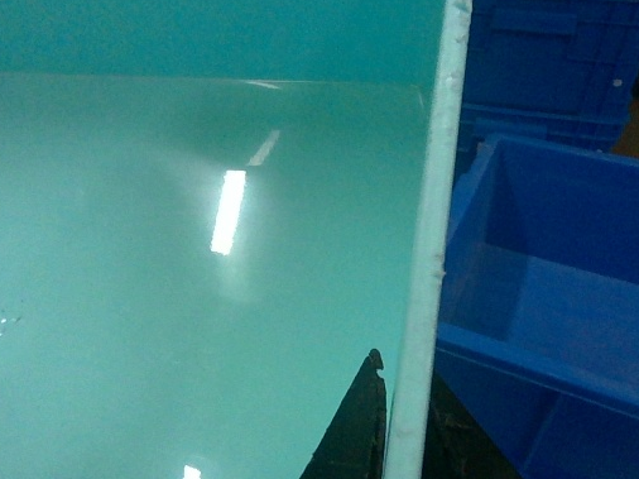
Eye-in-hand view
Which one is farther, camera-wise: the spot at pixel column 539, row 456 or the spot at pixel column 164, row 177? the spot at pixel column 539, row 456
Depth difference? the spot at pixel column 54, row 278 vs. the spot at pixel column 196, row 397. 0.026 meters
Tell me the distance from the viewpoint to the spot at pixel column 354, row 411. 0.079 meters
